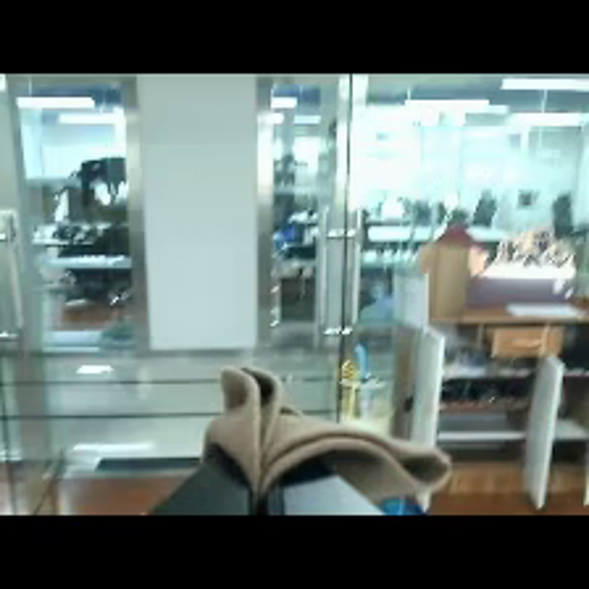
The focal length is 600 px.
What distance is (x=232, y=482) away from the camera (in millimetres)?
148

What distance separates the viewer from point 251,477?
15.2cm

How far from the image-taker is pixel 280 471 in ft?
0.502

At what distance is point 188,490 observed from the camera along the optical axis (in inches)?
5.63

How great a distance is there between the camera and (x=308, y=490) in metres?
0.144

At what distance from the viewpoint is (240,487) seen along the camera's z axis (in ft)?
0.482

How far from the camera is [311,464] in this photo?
0.530ft
